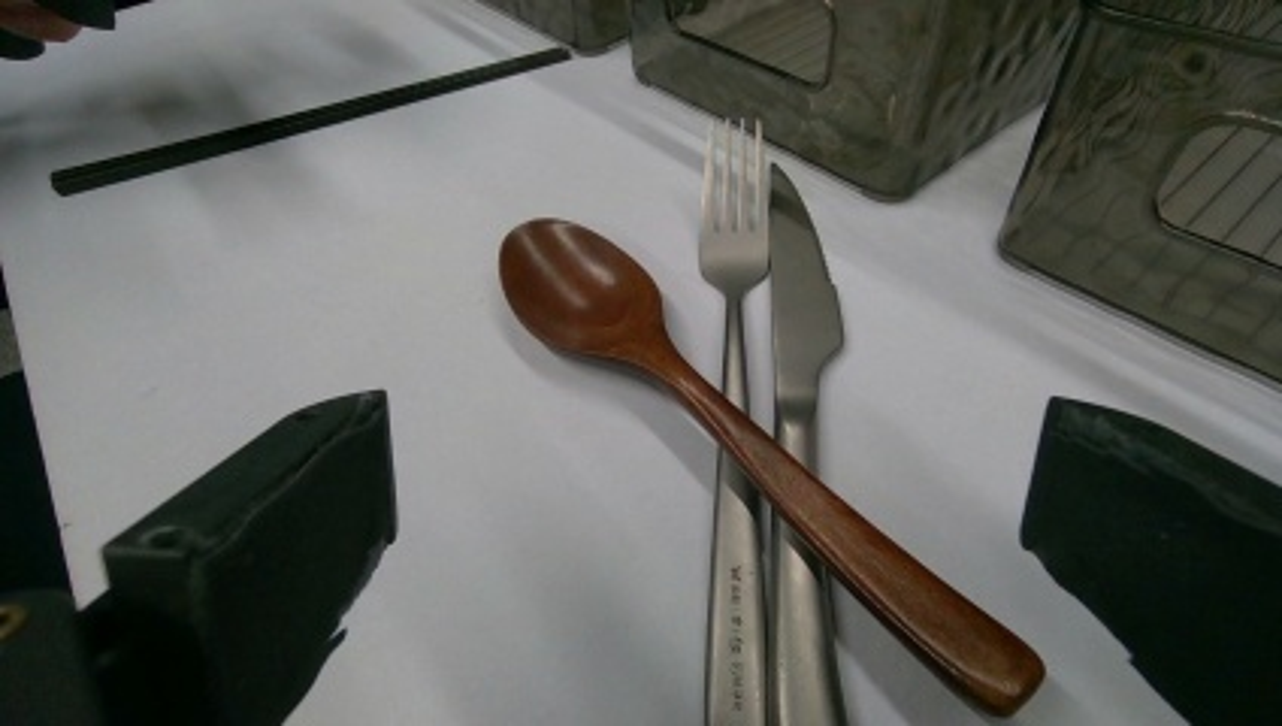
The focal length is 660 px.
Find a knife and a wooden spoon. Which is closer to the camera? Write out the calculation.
Knife: pixel (799, 567), depth ~ 14.4 cm
Wooden spoon: pixel (582, 291), depth ~ 19.1 cm
Comparison: 14.4 < 19.1
Closer to the camera: knife
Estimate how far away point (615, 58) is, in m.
0.32
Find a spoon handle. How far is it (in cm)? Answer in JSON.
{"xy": [963, 642], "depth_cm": 11.9}
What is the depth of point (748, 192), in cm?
24.3
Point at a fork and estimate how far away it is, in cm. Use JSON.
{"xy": [736, 195], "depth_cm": 24.1}
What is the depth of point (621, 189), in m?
0.25
